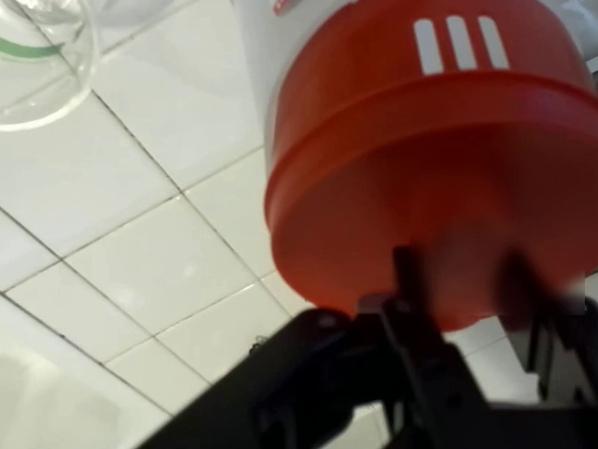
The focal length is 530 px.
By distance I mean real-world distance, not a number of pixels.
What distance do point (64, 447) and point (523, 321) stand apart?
68.5cm

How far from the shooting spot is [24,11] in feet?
1.13

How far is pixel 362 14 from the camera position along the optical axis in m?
0.17

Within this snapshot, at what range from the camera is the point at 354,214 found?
15.7cm

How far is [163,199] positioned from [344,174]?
309 mm

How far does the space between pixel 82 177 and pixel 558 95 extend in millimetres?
355

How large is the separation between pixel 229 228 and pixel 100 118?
129 millimetres

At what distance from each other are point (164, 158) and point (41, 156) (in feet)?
0.26

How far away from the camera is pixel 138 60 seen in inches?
14.54

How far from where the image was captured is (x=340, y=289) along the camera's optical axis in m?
0.18

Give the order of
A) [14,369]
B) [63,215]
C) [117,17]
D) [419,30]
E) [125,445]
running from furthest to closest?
[14,369]
[125,445]
[63,215]
[117,17]
[419,30]

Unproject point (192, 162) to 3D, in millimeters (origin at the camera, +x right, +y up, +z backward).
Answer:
(-79, 47, -418)

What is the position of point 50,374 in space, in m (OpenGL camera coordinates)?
(-0.335, -0.205, -0.780)

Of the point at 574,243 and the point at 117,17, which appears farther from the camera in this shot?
the point at 117,17

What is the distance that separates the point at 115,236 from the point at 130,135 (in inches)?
3.58

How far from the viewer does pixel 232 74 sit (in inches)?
15.05

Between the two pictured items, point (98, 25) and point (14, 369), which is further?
point (14, 369)

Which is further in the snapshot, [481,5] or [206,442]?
[481,5]

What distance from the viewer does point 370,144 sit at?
14.0 cm

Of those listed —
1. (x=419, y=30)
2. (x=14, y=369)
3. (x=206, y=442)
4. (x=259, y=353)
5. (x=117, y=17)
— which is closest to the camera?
(x=206, y=442)

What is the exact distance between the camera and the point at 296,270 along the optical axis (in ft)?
0.59

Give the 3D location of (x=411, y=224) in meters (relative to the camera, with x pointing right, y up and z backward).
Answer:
(0.034, 0.000, -0.157)

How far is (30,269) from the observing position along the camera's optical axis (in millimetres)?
452
